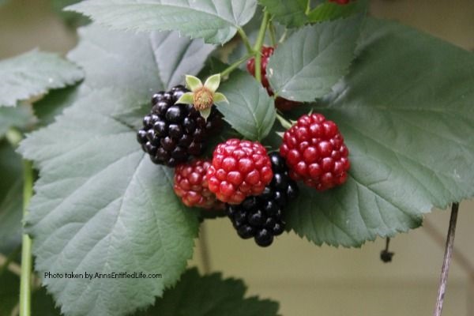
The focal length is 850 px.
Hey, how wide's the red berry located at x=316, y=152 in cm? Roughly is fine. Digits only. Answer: 2
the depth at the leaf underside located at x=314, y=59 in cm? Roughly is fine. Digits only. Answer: 22
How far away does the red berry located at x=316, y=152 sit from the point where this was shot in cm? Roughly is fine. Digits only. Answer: 21
